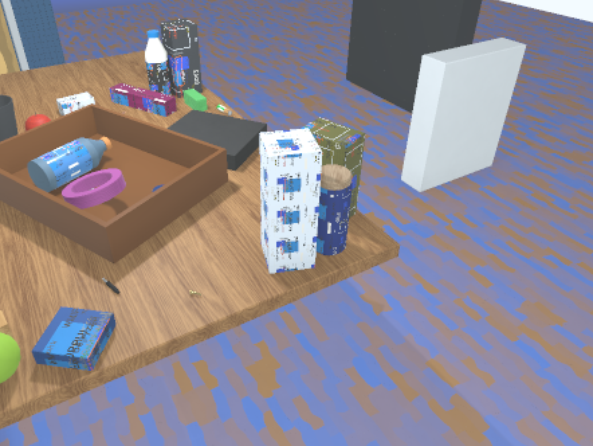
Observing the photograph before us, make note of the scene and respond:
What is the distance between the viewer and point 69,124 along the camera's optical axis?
1058mm

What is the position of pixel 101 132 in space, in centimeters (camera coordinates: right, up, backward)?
(-46.5, 21.6, -112.5)

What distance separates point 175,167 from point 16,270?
376 millimetres

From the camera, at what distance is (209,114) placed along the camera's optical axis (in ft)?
3.779

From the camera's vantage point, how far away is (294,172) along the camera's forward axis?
0.674m

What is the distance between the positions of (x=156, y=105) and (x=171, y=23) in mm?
228

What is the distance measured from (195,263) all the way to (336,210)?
0.798ft

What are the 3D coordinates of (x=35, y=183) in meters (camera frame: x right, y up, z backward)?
(-0.517, 0.078, -0.935)

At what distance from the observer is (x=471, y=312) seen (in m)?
1.617

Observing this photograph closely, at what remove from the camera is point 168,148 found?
1.022 meters

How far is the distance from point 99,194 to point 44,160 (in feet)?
0.588

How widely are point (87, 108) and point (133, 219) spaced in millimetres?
451

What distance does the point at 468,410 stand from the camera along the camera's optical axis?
1343 millimetres

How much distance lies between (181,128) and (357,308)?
0.846 m

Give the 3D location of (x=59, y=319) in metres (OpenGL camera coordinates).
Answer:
(-0.322, -0.130, -0.655)

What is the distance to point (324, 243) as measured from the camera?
2.614ft

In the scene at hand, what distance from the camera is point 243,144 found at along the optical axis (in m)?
1.037

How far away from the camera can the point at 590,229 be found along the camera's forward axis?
1989mm
